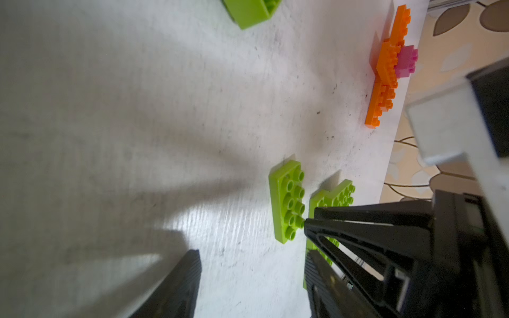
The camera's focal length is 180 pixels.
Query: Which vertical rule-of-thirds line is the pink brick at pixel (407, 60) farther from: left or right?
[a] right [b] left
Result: b
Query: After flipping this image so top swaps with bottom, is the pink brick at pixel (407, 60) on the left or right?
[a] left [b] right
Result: b
